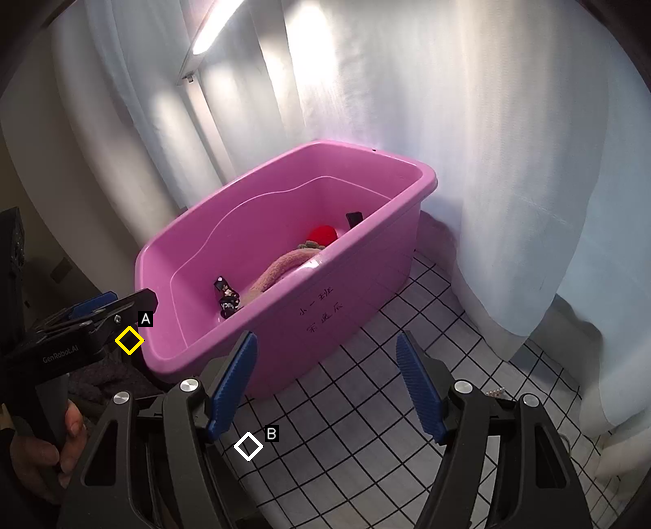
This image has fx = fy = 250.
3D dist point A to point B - 1062 mm
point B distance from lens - 272 mm
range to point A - 903 mm
